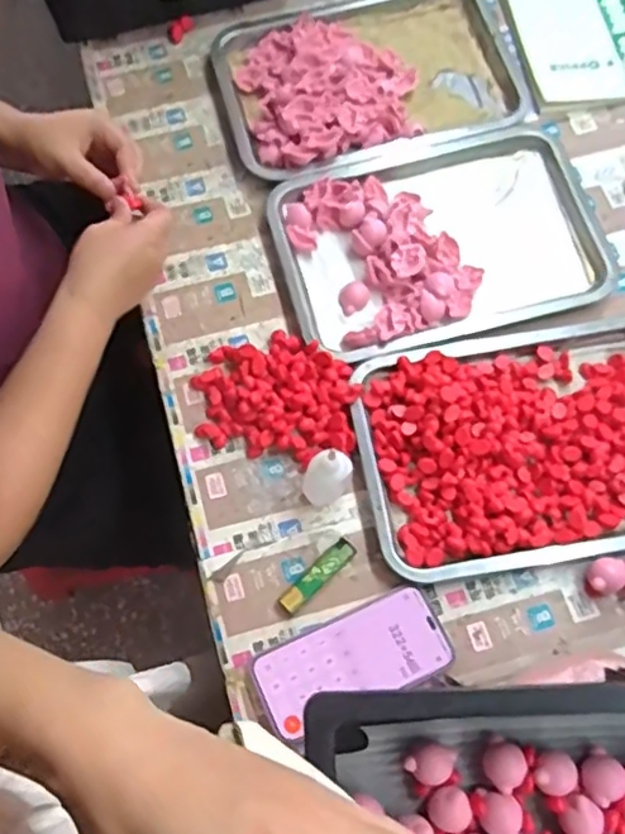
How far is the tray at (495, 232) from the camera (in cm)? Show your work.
Edges: (284, 284), (592, 211)
Physical size parallel to the image plane ≈ 31.8 cm
Size in the image = √((592 − 284)² + (284 − 211)²) = 317 px
Focal length ≈ 720 px
Depth = focal length × physical size ÷ size in the image = 720 × 31.8 ÷ 317 = 72.2 cm
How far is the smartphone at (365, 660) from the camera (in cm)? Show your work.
Edges: (261, 706), (439, 621)
Physical size parallel to the image plane ≈ 16.3 cm
Size in the image = √((439 − 261)² + (706 − 621)²) = 197 px
Depth = focal length × physical size ÷ size in the image = 720 × 16.3 ÷ 197 = 59.6 cm
